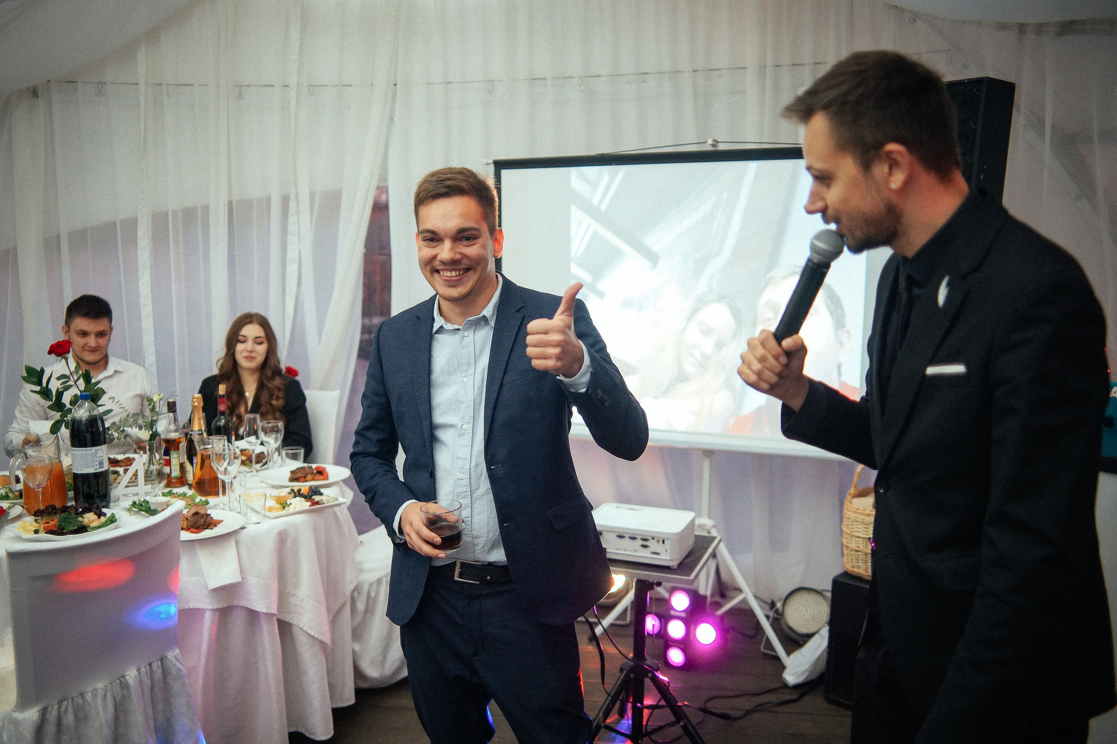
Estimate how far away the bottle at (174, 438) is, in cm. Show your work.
Edges: (168, 400), (178, 486)
Real size ≈ 27.3 cm
Apparent size = √((178 − 168)² + (486 − 400)²) = 87 px
Focal length ≈ 870 px
Depth = focal length × real size ÷ apparent size = 870 × 27.3 ÷ 87 = 273.0 cm
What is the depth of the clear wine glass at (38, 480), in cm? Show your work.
Edges: (37, 453), (37, 509)
Real size ≈ 15.7 cm
Apparent size = 509 − 453 = 56 px
Depth = focal length × real size ÷ apparent size = 870 × 15.7 ÷ 56 = 243.9 cm
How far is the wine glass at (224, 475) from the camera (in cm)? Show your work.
Edges: (221, 435), (220, 504)
Real size ≈ 21.2 cm
Apparent size = √((221 − 220)² + (504 − 435)²) = 69 px
Depth = focal length × real size ÷ apparent size = 870 × 21.2 ÷ 69 = 267.3 cm
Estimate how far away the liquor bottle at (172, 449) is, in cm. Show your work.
Edges: (169, 399), (179, 487)
Real size ≈ 27.6 cm
Apparent size = √((179 − 169)² + (487 − 399)²) = 89 px
Depth = focal length × real size ÷ apparent size = 870 × 27.6 ÷ 89 = 269.8 cm
